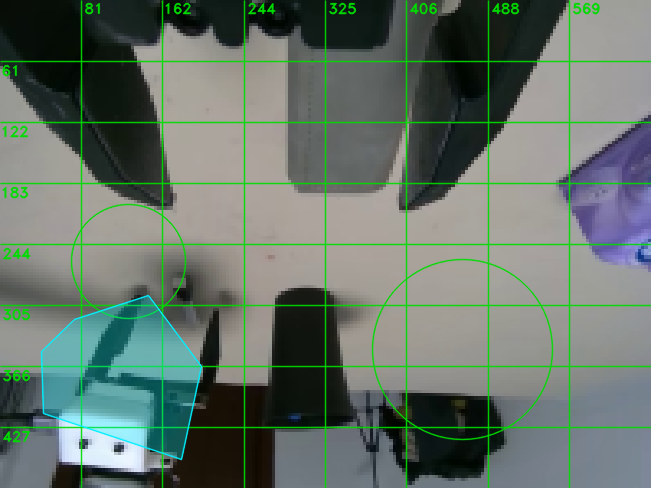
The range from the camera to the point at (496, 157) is 24 centimeters.
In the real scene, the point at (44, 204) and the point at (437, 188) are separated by 26 centimeters, point to point.
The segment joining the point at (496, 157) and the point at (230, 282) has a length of 24 centimeters.
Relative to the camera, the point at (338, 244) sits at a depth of 32 centimeters.
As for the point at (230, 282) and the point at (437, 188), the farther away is the point at (230, 282).
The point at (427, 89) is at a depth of 9 centimeters.
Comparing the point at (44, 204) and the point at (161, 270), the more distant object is the point at (161, 270).
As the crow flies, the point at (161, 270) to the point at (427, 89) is 30 centimeters.
